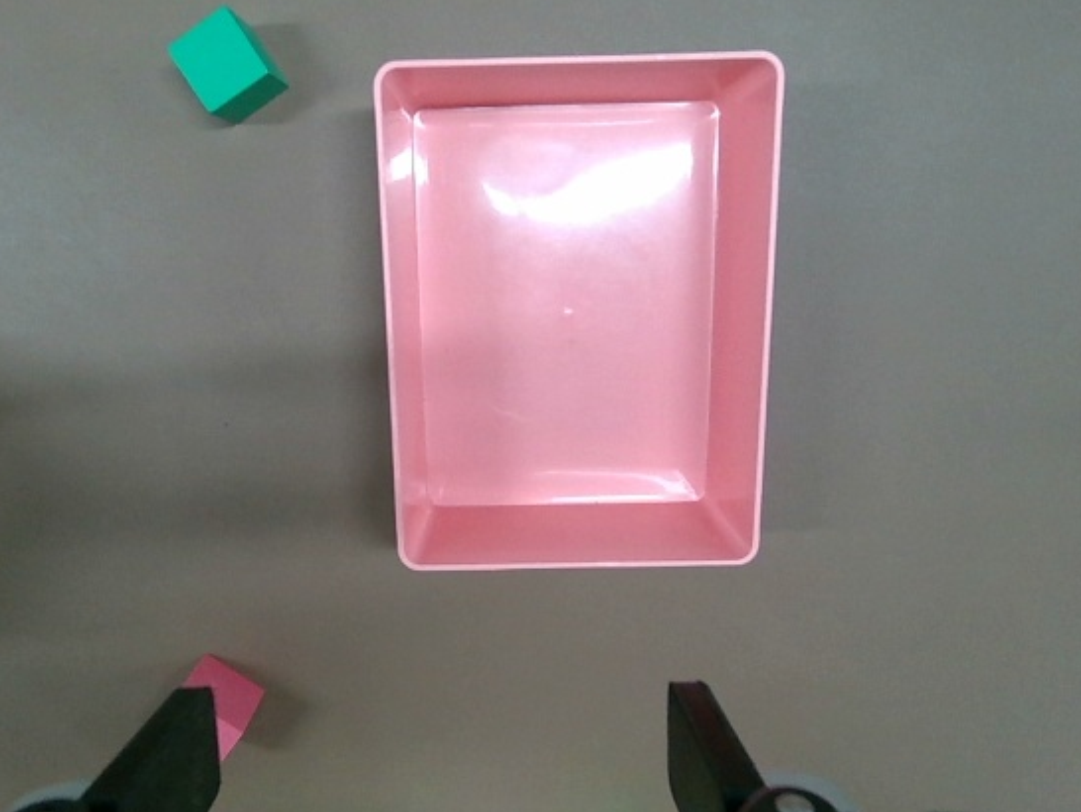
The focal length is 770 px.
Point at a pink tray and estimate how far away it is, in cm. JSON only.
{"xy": [579, 204], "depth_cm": 55.5}
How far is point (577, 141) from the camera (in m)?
0.544
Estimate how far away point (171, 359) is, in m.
0.587
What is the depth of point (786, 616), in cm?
62.7
